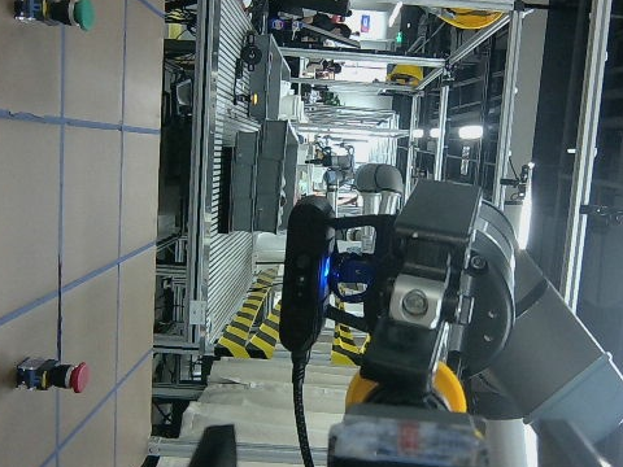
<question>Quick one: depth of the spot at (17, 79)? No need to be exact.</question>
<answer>Around 0.71m.</answer>
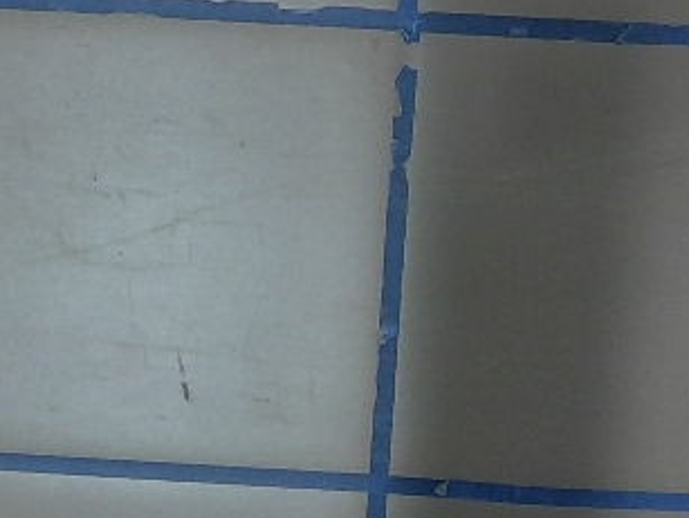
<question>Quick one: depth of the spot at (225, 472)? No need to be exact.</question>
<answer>Around 0.55m.</answer>
